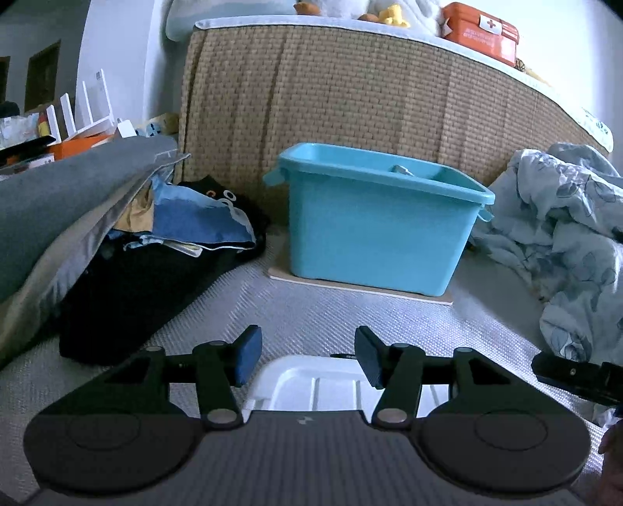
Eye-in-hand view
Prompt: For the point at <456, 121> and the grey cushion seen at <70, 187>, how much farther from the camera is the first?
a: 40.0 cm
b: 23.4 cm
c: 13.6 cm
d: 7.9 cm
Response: b

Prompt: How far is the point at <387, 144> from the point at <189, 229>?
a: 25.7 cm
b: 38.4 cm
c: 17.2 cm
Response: b

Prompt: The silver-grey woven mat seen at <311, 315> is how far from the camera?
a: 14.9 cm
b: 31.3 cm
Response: b

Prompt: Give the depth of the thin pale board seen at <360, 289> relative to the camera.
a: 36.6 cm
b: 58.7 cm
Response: a

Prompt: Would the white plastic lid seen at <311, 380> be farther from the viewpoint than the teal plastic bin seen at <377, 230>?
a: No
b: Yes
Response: a

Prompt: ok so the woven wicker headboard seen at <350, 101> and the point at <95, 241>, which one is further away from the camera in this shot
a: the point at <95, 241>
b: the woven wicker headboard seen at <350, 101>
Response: b

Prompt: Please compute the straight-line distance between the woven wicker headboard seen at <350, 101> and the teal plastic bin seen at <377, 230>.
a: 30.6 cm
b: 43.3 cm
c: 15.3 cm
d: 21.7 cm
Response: a

